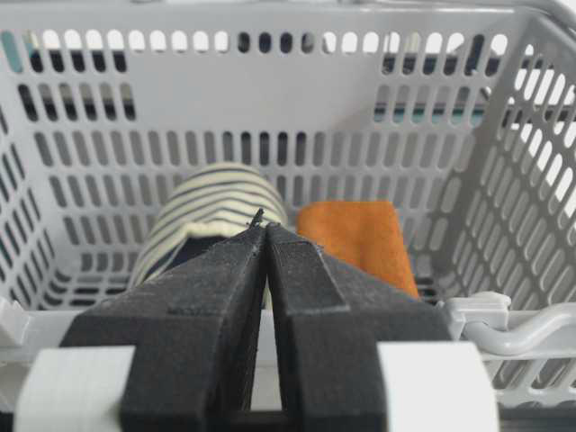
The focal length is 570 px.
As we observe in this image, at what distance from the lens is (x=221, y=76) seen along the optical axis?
0.387 metres

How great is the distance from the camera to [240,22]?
0.356 m

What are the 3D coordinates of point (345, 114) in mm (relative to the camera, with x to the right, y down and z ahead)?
(49, -71, 414)

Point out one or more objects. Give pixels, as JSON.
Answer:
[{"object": "cloth", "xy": [355, 238]}, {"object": "slipper", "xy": [211, 211]}]

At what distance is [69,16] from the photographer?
0.349 m

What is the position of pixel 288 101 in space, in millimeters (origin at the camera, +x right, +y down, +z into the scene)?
(8, -78, 404)

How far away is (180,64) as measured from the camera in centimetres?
37.9

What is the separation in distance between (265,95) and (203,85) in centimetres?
4.3

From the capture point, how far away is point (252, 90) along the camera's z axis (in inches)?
15.58

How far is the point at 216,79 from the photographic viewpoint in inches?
15.30

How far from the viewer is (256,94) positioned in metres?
0.399

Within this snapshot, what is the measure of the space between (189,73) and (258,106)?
0.176 feet

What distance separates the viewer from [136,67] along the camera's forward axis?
0.379 metres
